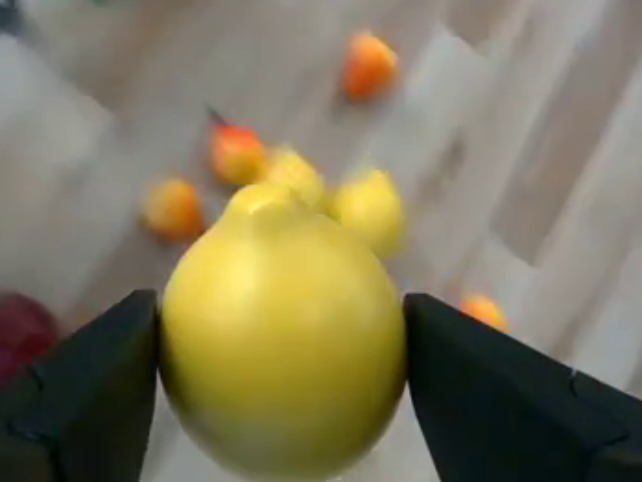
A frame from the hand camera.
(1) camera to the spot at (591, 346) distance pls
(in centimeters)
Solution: Close to 40.0 cm.
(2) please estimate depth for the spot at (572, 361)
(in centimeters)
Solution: 39.4 cm from the camera.
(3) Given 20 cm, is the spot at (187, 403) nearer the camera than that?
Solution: yes
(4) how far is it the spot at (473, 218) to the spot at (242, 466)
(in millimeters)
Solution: About 312 mm apart.
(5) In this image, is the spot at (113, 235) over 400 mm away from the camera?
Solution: no
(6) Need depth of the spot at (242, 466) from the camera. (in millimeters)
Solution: Roughly 96 mm from the viewpoint.
